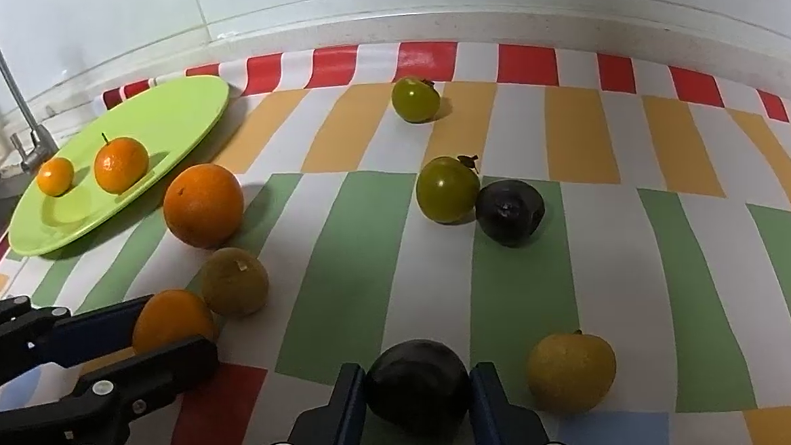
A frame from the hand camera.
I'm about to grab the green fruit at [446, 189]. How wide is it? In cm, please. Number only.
2.6
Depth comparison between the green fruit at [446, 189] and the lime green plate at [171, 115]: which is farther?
lime green plate
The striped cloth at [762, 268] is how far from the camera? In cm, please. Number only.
14.3
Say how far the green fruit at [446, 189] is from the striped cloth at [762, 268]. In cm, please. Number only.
15.2
